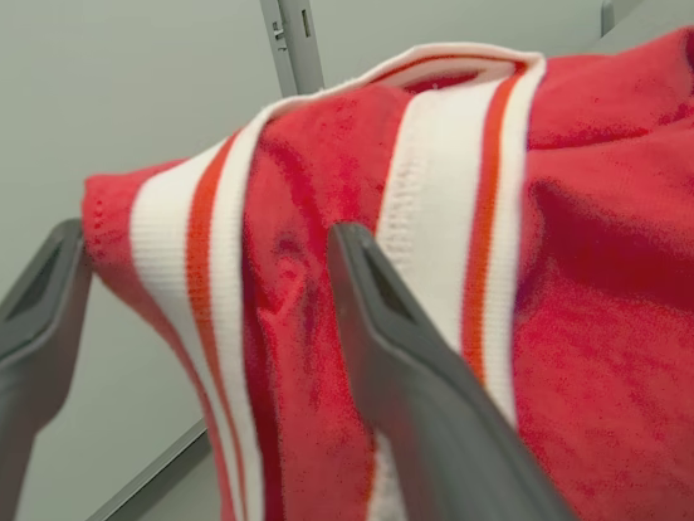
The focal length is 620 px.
nearer the camera? the surface at [15, 16] or the surface at [213, 16]
=> It looks like the surface at [15, 16] is nearer.
Tell me how far into the scene the surface at [10, 159] sits, measured from the camera.
=> 19.8 inches, roughly.
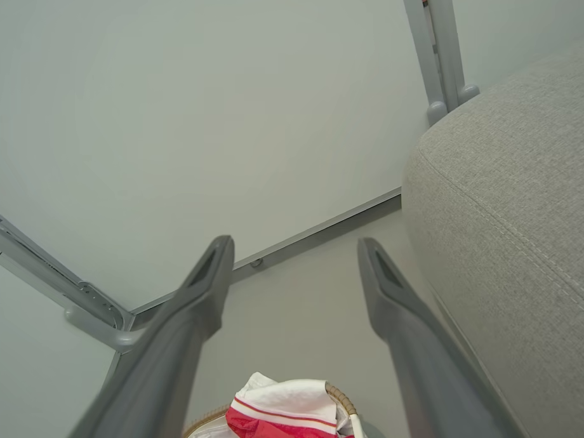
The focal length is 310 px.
nearer the camera? the surface at [147, 269] or the surface at [190, 131]
=> It looks like the surface at [190, 131] is nearer.
Tell me how far into the scene the surface at [484, 345] sits, measured from the camera.
=> 12.6 inches, roughly.
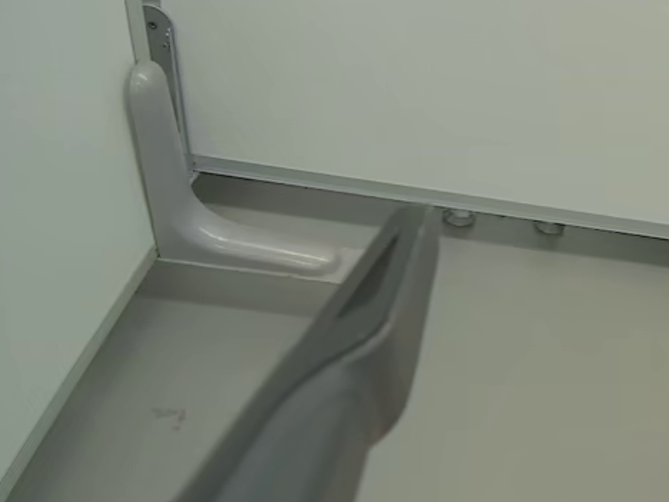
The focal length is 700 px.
nearer the camera? the surface at [308, 69] or the surface at [445, 486]
=> It looks like the surface at [445, 486] is nearer.
Tell me how far into the scene the surface at [195, 25] sits, measured from the camera.
=> 26.9 inches, roughly.
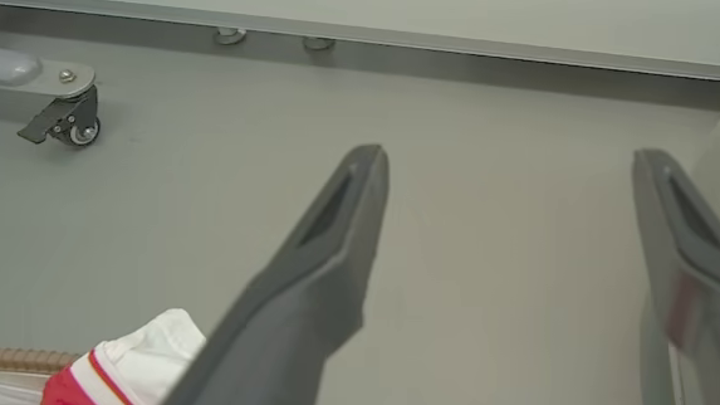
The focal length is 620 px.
nearer the camera? the surface at [589, 228] or the surface at [370, 101]
=> It looks like the surface at [589, 228] is nearer.
Tell me how far into the scene the surface at [267, 101] sits, measured from the camera.
=> 28.6 inches, roughly.
